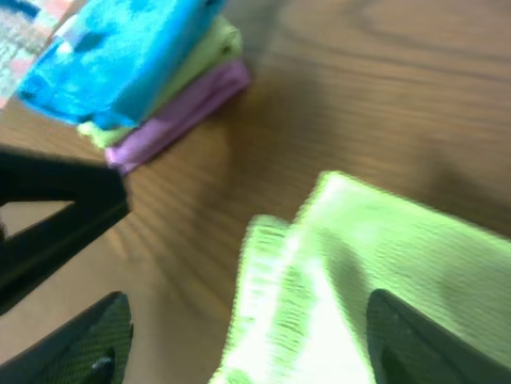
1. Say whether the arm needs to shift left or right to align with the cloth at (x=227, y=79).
left
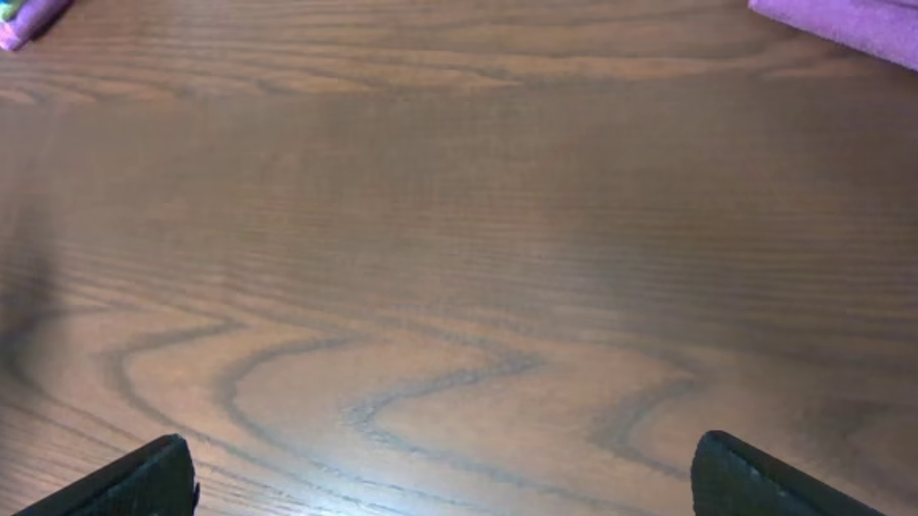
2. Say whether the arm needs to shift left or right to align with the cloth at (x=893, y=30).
right
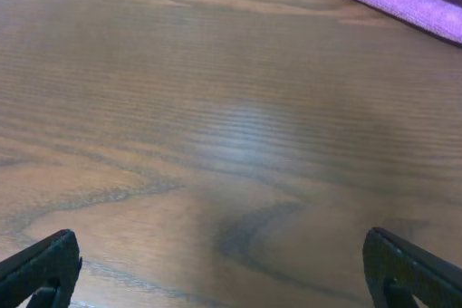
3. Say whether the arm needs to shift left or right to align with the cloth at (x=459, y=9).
right
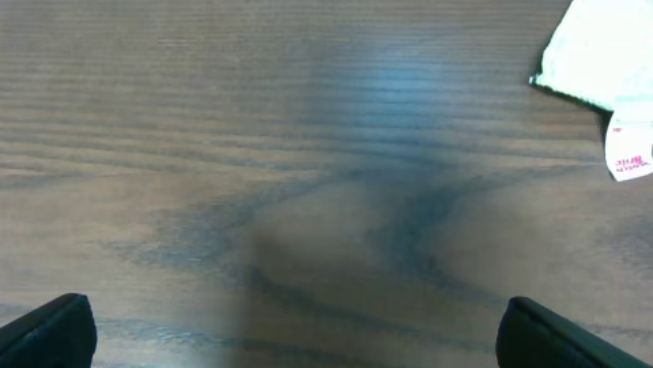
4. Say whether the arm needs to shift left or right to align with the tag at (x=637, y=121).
right
